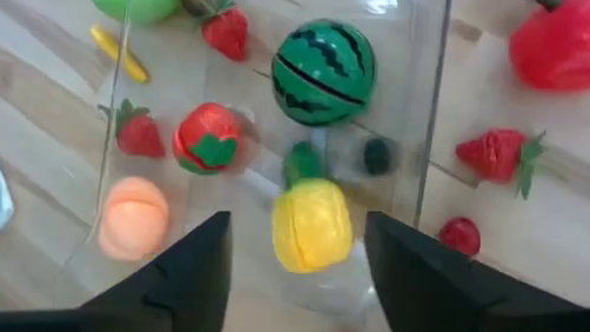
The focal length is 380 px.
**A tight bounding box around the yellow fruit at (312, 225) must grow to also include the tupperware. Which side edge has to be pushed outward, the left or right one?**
Right

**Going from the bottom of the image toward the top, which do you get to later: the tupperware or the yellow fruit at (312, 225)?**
The tupperware

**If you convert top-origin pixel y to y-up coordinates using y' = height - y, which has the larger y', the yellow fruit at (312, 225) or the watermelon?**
The watermelon

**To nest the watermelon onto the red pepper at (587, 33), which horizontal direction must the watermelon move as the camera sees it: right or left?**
Right

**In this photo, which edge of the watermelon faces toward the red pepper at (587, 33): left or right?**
Right

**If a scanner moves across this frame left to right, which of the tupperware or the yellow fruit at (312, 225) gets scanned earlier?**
The yellow fruit

